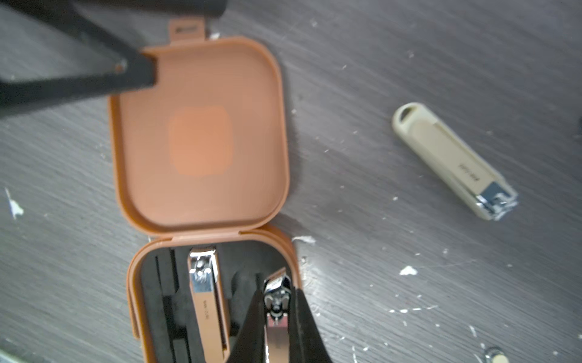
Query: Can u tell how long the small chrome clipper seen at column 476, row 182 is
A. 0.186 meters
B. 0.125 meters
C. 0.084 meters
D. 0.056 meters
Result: C. 0.084 meters
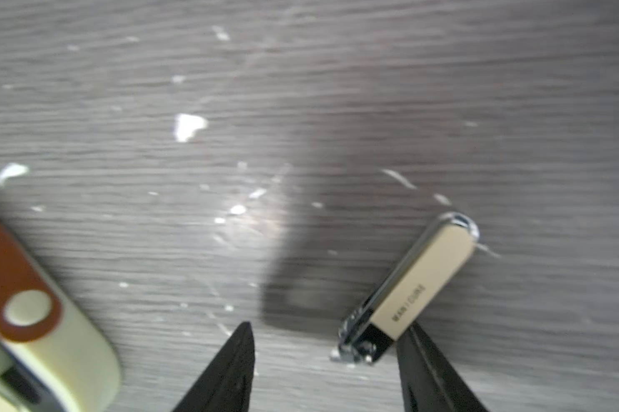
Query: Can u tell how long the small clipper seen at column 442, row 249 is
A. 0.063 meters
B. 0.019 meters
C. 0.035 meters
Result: A. 0.063 meters
